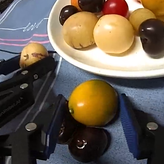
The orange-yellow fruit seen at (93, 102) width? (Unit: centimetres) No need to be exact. 4
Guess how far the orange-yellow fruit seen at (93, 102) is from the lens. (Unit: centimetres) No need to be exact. 10
